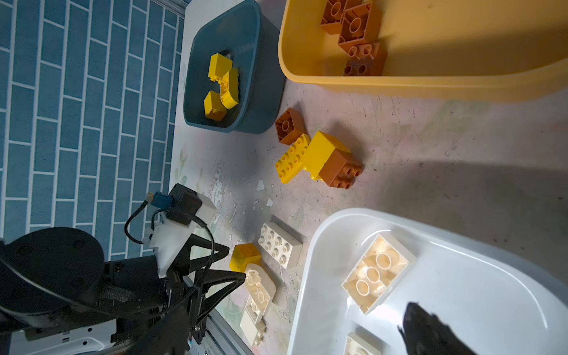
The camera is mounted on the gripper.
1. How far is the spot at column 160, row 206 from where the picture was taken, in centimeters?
approximately 23.5 cm
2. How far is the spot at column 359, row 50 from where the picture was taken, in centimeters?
approximately 22.1 cm
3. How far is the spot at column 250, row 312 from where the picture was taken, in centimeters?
approximately 33.1 cm
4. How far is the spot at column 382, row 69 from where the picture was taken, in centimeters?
approximately 22.1 cm
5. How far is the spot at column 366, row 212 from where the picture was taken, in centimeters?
approximately 15.4 cm
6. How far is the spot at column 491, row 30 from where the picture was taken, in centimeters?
approximately 16.4 cm
